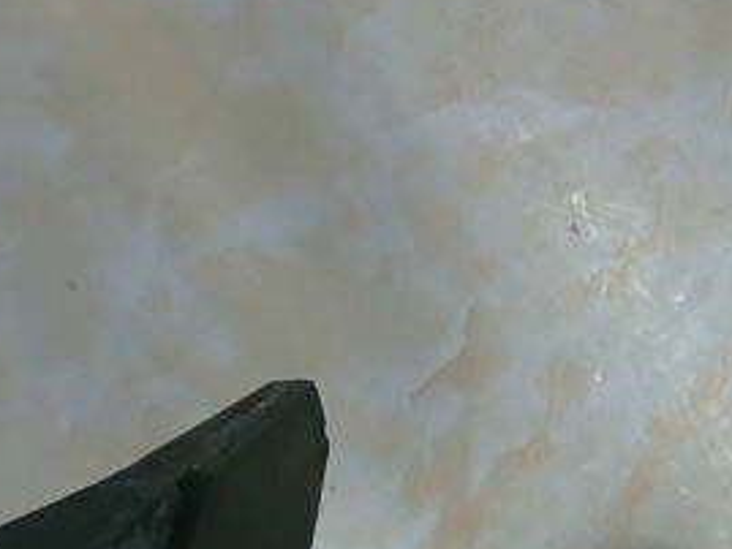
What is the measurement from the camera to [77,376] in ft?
0.88

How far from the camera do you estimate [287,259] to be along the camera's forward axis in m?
0.28

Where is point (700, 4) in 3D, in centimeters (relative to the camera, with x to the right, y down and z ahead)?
(8.8, -7.2, 30.0)

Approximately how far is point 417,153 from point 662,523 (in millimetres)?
113

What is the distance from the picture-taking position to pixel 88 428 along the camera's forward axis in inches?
10.61

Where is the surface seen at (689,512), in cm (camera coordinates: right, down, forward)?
(8.4, 6.2, 29.6)

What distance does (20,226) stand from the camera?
10.55 inches

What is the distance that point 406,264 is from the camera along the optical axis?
0.930 feet

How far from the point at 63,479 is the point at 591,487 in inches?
4.79

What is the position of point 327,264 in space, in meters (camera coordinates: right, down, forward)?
(-0.007, -0.002, 0.280)

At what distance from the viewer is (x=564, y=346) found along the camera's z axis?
0.29 metres

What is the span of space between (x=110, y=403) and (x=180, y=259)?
35 millimetres

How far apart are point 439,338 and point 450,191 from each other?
0.04 metres

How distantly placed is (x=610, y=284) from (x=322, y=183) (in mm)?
76

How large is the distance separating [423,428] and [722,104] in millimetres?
115

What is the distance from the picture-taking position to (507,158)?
0.947ft

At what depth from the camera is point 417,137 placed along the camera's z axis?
0.28 meters

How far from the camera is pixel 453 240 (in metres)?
0.29
